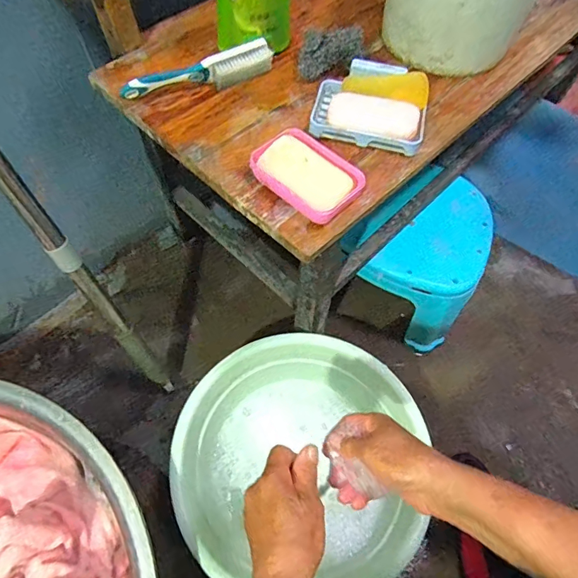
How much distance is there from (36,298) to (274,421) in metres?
0.498

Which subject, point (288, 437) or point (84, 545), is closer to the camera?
point (84, 545)

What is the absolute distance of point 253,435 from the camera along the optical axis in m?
0.739

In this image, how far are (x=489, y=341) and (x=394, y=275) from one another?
283mm

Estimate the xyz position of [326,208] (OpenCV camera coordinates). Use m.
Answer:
(0.036, -0.078, 0.418)

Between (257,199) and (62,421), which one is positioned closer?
(257,199)

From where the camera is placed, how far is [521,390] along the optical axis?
2.680 ft

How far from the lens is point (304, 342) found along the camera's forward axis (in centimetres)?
72.0

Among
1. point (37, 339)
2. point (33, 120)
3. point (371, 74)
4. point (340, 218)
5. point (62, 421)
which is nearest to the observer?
point (340, 218)

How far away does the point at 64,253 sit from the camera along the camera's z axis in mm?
507

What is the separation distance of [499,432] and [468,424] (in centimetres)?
5.4

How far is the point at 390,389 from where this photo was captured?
684 millimetres

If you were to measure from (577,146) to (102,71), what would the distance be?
3.705 ft

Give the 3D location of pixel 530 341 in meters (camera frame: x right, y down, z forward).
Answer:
(0.483, 0.105, 0.867)

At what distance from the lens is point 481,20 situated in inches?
19.54

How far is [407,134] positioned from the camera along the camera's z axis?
475 mm

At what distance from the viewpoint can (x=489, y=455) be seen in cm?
76.0

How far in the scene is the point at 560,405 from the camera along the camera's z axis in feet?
2.635

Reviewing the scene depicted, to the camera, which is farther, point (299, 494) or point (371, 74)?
point (371, 74)

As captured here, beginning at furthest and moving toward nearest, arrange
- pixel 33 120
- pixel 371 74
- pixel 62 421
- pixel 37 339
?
pixel 37 339, pixel 33 120, pixel 62 421, pixel 371 74

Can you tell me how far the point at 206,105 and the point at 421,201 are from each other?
406mm

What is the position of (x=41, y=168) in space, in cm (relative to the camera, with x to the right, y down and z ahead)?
(-37.6, -18.3, 66.0)

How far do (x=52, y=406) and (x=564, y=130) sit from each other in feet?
4.213
